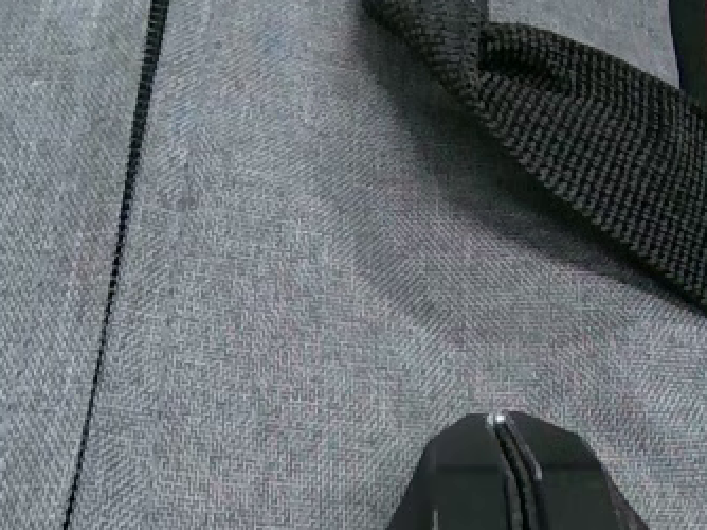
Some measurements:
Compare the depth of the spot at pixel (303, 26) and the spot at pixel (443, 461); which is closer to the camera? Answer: spot at pixel (443, 461)
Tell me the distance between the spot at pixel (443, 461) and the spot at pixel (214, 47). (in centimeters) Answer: 7.6
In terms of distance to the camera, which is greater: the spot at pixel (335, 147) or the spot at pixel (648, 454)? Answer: spot at pixel (335, 147)
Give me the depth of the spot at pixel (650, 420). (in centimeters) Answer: 10.2
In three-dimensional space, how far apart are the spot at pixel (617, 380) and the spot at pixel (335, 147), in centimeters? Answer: 5.0
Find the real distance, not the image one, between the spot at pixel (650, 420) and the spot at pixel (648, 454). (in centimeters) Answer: 0.5
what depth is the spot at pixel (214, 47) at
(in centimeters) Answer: 12.6
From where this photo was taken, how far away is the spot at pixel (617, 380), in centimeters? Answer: 10.6
